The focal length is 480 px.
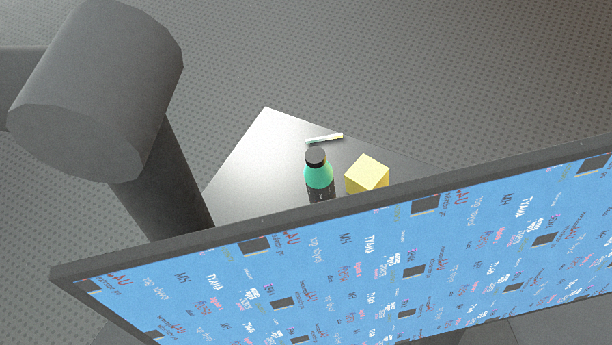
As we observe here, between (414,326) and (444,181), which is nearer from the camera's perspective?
(444,181)

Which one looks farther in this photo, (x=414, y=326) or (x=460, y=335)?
(x=460, y=335)

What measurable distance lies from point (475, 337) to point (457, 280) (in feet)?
1.02

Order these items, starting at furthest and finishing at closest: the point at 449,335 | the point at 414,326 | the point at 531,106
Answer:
the point at 531,106 → the point at 449,335 → the point at 414,326

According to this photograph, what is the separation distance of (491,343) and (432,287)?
32.3 cm

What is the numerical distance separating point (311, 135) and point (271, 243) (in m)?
0.63

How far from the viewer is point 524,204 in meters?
0.30

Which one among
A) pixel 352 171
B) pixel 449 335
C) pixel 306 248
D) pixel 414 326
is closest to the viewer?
pixel 306 248

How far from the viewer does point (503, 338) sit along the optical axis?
647mm

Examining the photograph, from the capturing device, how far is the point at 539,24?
183.2 cm

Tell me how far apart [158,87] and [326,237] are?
0.15 meters

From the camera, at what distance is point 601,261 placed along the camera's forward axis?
0.43 m

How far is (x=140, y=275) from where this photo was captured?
0.893 ft

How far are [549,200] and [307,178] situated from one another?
44.1cm

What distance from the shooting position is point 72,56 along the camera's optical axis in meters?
0.29

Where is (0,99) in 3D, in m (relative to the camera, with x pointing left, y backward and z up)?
(0.207, -0.328, 0.049)

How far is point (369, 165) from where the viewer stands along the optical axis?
775 millimetres

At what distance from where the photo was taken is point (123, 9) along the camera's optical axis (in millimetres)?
317

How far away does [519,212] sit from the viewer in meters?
0.31

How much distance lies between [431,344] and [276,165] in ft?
1.32

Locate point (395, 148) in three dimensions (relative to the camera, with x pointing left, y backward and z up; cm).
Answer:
(-29.6, -159.9, 7.8)

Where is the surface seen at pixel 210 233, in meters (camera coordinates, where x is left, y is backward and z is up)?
(0.051, -0.260, -0.033)
